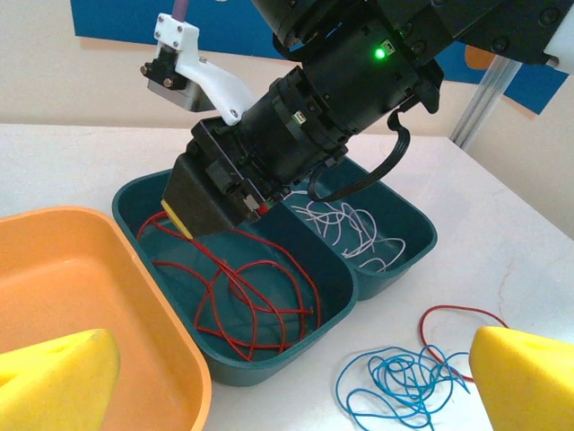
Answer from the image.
Is the shallow orange plastic tray at (74, 277) at a distance of at most 50 cm from the gripper's fingertips, in a straight line?
Answer:
Yep
Where is the shallow orange plastic tray at (74, 277) vertically in the frame compared to the dark teal oblong plastic tray at (136, 201), up or down?
Answer:
down
What lateral direction should the gripper take to retreat from the dark teal oblong plastic tray at (136, 201)?
Answer:
right
